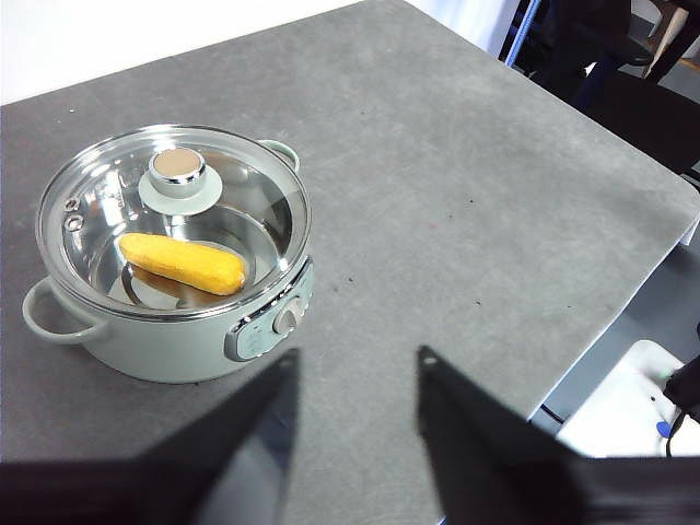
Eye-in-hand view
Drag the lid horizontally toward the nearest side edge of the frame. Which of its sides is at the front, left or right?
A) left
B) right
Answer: A)
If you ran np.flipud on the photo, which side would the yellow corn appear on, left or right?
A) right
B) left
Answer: B)
